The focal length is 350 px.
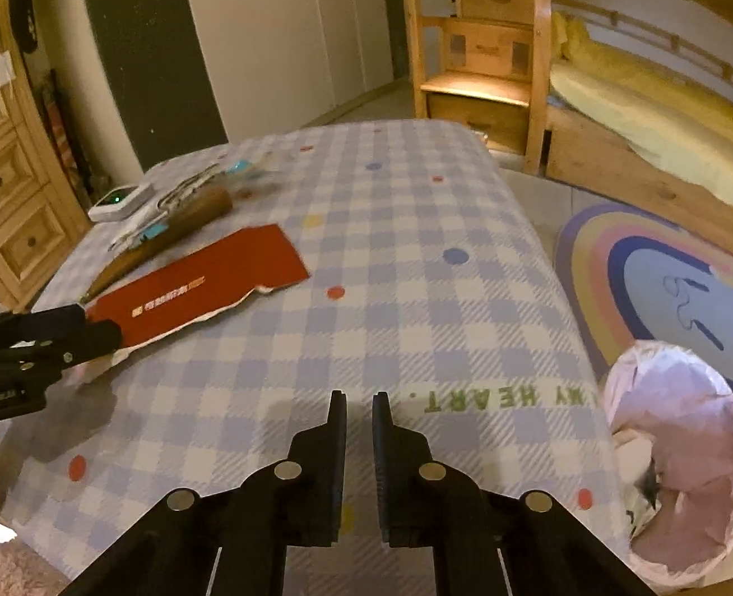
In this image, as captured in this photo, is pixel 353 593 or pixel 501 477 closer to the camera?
pixel 353 593

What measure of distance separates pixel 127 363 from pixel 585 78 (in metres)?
1.425

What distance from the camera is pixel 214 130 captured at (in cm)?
111.0

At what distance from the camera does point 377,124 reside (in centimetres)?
37.8

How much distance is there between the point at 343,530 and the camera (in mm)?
101

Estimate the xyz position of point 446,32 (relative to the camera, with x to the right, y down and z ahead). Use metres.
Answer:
(0.356, -1.171, 1.156)

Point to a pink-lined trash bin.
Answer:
[685,465]

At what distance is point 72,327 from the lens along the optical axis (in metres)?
0.180

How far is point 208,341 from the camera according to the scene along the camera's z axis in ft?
0.555

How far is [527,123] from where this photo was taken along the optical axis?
1104 millimetres

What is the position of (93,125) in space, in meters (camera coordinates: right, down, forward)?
(-0.973, -0.647, 0.836)

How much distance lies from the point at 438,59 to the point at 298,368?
68.78 inches

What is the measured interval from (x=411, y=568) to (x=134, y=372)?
169 millimetres

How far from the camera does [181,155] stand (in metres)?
1.028

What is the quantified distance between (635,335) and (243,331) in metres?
0.814

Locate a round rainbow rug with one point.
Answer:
(691, 286)

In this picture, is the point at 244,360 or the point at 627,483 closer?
the point at 244,360

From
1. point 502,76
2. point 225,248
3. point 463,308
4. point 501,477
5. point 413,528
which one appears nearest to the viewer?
point 413,528

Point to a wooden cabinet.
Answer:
[1, 185]

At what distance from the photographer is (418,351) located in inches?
5.99
